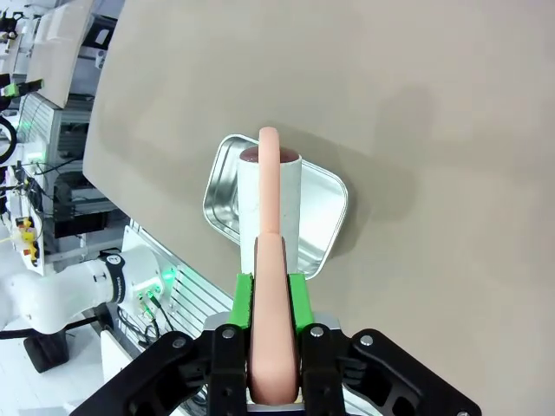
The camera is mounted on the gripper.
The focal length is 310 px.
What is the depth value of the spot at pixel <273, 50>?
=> 39.7 centimetres
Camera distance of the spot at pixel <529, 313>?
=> 26.4 centimetres
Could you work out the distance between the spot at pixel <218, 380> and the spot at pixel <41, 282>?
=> 65.1 centimetres
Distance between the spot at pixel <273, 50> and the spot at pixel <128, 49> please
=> 39.2 centimetres
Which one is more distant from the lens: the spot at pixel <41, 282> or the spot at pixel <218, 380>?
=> the spot at pixel <41, 282>
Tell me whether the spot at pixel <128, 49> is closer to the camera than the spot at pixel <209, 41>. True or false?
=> false
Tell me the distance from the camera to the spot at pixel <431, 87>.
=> 30.2 centimetres
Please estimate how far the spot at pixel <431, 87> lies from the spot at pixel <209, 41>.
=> 35.0 centimetres
